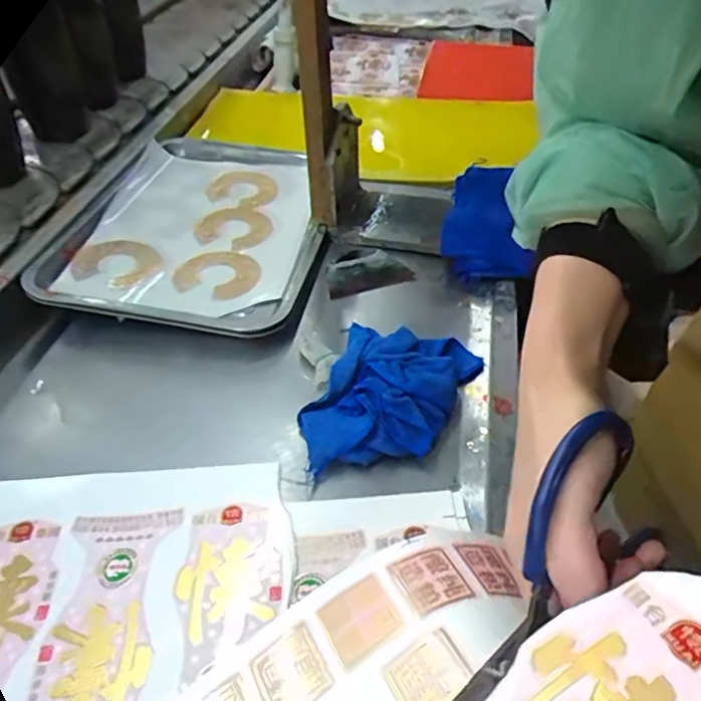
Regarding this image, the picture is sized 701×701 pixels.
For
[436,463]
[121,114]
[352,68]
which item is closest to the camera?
[436,463]

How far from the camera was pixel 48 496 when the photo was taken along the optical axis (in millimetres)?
409

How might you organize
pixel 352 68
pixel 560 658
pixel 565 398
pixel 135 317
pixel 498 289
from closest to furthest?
pixel 560 658
pixel 565 398
pixel 135 317
pixel 498 289
pixel 352 68

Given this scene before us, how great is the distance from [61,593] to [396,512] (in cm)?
21.9

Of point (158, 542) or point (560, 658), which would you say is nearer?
point (560, 658)

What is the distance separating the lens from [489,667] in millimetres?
244

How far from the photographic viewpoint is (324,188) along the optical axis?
23.60 inches

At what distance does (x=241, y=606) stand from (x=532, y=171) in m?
0.314

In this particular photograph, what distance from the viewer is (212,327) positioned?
511 mm

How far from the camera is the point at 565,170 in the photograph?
0.320m

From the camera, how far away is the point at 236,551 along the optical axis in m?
0.379

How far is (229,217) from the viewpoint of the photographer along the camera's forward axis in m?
0.667

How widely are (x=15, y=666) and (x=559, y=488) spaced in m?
0.320

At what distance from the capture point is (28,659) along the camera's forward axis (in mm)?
336

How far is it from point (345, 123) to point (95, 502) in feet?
1.426

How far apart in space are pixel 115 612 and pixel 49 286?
1.031ft

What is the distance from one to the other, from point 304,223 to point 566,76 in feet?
1.316

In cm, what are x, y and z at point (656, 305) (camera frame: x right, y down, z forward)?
(17.3, -2.5, 32.8)

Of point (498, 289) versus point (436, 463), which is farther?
point (498, 289)

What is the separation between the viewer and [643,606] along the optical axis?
0.225 metres

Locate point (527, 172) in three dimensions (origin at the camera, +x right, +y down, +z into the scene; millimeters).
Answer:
(106, -106, 346)

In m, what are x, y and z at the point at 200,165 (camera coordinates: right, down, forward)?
(-0.192, -0.237, 0.740)

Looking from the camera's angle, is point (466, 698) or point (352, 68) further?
point (352, 68)
